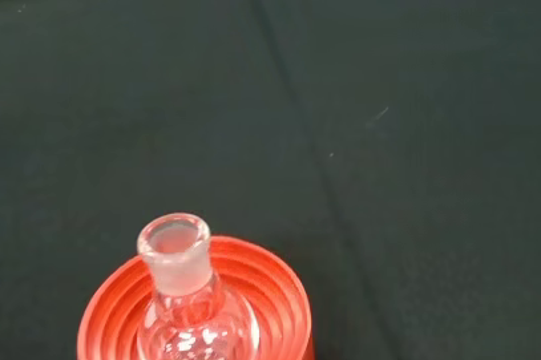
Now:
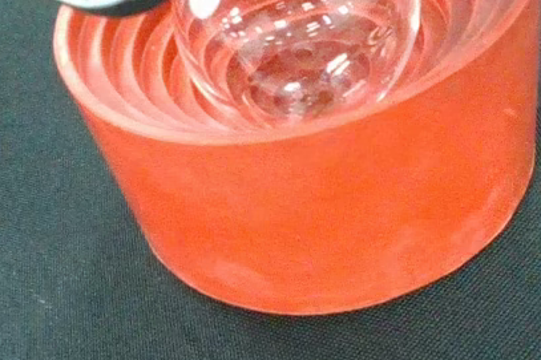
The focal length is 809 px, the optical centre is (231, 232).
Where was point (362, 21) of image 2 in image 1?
[230, 352]
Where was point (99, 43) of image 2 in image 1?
[99, 348]
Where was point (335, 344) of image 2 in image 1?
out of view
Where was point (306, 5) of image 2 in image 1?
[204, 343]
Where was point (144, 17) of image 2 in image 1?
[121, 327]
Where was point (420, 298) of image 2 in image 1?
out of view
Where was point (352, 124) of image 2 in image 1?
out of view
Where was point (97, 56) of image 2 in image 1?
[99, 357]
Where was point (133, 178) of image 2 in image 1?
out of view
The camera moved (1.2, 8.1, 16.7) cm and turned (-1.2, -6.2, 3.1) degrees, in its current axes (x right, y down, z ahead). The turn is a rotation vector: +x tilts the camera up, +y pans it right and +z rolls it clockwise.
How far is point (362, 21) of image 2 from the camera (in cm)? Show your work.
Same point in image 1: (230, 352)
Lens distortion: small
Without the rotation = (230, 352) rotated by (1.2, 6.2, -3.1) degrees = (324, 333)
Parallax in y = 333 - 21 = 312 px
Pixels from centre = 333 - 232 = 101 px
Depth = (focal length · move down - pixels from centre · move ahead) / parallax = (809 · 8.1 - 101 · 16.7) / 312 = (6552.9 - 1686.7) / 312 = 4866.2 / 312 = 15.6 cm
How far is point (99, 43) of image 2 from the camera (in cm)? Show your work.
Same point in image 1: (99, 348)
Lens distortion: small
Without the rotation = (99, 348) rotated by (1.2, 6.2, -3.1) degrees = (194, 334)
Parallax in y = 334 - 43 = 291 px
Pixels from centre = 334 - 232 = 102 px
Depth = (focal length · move down - pixels from centre · move ahead) / parallax = (809 · 8.1 - 102 · 16.7) / 291 = (6552.9 - 1703.4) / 291 = 4849.5 / 291 = 16.7 cm
